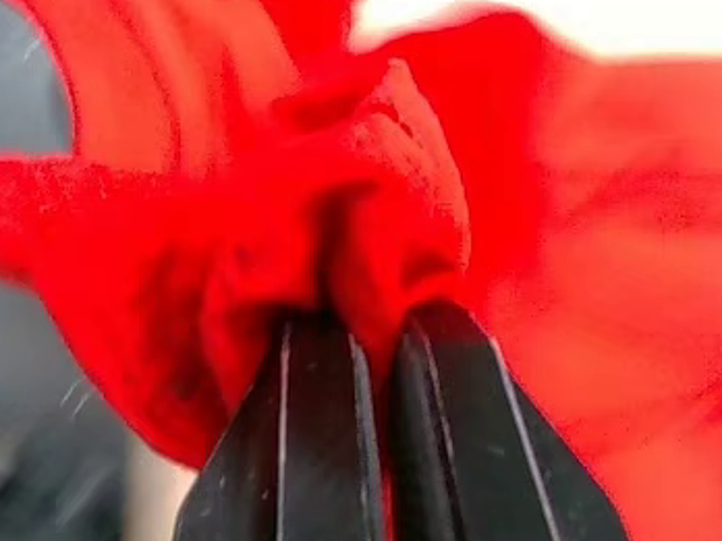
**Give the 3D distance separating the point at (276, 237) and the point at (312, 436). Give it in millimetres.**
About 23 millimetres.

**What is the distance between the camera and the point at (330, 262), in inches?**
I'd estimate 3.2 inches.

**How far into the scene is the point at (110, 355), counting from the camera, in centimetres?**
The point at (110, 355) sits about 9.4 centimetres away.

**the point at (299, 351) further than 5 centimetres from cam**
Yes.

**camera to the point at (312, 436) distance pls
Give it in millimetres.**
Close to 69 millimetres.

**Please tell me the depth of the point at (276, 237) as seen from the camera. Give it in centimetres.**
Estimated at 8.4 centimetres.

